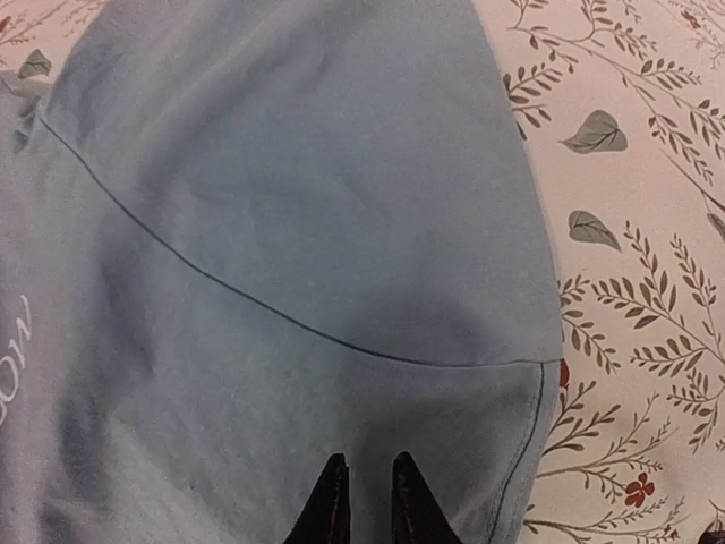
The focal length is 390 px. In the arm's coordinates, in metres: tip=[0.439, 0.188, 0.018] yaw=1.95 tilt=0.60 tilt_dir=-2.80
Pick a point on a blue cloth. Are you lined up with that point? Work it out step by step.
Blue cloth: at (275, 255)
Going straight down, the gripper lands at: (368, 458)
Offset right in the image ≈ -0.025 m
Offset up in the image ≈ 0.058 m
Image right, in the arm's axes = (cos(yaw), sin(yaw)) = (cos(1.95), sin(1.95)) = (-0.370, 0.929)
Image up, in the arm's axes = (-sin(yaw), cos(yaw)) = (-0.929, -0.370)
Move = offset right × image right + offset up × image up = -0.025 × (-0.370, 0.929) + 0.058 × (-0.929, -0.370) = (-0.045, -0.045) m
Target = tip + move = (0.439, 0.188) + (-0.045, -0.045) = (0.394, 0.143) m
Distance to move = √((-0.045)² + (-0.045)²) = 0.064 m
Lined up (within 0.02 m)? 0.064 ≥ 0.02, so no
